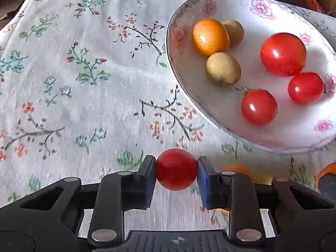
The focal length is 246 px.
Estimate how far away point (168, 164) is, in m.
0.14
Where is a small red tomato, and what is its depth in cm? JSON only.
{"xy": [176, 169], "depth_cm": 13.9}
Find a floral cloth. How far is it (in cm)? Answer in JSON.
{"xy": [64, 88], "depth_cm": 18.8}
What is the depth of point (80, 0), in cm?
24.5
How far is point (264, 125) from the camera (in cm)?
19.3
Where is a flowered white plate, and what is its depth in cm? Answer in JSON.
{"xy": [277, 137], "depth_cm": 18.5}
